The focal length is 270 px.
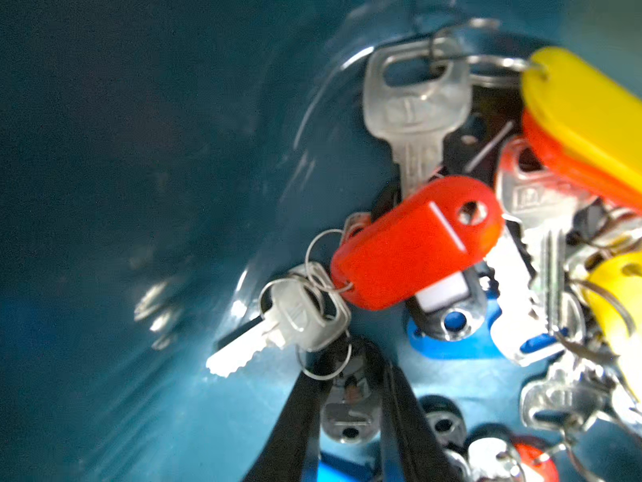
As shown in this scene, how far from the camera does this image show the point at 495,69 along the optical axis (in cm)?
6.1

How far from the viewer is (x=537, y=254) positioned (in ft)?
0.22

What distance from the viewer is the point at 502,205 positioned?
0.210 feet

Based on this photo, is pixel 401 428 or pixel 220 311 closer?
pixel 401 428

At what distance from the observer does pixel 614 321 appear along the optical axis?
0.198 ft

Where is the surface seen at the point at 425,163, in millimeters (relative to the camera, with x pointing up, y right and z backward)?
(19, 27, -66)

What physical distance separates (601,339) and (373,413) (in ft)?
0.22

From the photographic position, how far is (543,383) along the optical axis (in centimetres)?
8.3

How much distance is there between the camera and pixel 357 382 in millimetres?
83

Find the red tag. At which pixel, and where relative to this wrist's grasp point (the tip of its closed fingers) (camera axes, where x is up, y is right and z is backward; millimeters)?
(413, 243), offset (47, 13, 36)

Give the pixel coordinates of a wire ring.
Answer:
(324, 362)

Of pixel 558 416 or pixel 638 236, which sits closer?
pixel 638 236

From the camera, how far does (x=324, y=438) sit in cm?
10.4

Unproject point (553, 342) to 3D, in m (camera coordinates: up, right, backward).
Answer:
(-0.029, 0.071, -0.076)

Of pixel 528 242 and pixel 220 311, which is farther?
pixel 220 311

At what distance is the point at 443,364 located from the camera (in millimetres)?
88

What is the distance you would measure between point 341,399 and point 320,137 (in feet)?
0.24

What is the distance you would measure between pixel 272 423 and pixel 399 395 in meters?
0.06

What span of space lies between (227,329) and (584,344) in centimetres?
11.1
